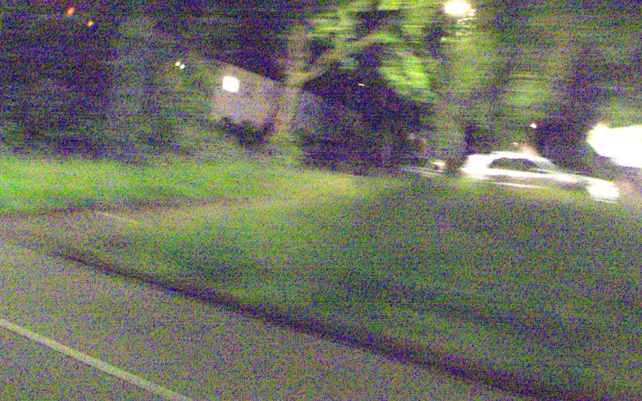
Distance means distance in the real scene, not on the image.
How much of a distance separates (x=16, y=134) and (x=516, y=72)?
1259 cm

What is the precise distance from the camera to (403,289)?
19.5ft

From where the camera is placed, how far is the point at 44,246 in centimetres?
779

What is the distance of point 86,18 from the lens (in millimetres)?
16642

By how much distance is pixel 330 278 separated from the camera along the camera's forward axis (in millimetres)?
6156

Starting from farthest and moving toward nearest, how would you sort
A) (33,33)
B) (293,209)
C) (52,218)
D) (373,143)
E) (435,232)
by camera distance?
(373,143)
(33,33)
(52,218)
(293,209)
(435,232)

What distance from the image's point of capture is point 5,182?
11449mm

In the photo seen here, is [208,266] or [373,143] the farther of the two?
[373,143]

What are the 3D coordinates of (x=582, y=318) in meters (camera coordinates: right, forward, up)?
(2.29, 5.17, -0.99)

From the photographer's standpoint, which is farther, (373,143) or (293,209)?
(373,143)

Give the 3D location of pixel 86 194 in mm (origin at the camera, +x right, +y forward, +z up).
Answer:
(-4409, 11273, 122)

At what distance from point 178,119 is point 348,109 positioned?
153 ft

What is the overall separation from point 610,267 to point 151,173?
1115cm

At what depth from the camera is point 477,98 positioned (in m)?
13.7

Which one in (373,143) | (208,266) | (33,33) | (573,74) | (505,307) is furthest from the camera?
(373,143)

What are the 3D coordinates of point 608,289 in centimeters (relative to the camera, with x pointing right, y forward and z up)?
(270, 554, -80)

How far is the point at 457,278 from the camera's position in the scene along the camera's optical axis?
622cm

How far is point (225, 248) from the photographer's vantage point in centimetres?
752

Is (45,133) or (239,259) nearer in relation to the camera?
(239,259)

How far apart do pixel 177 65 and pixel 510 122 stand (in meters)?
9.48

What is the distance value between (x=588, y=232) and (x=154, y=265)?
530cm

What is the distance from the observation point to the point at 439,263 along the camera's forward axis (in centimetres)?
683

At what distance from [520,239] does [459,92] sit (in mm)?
8621
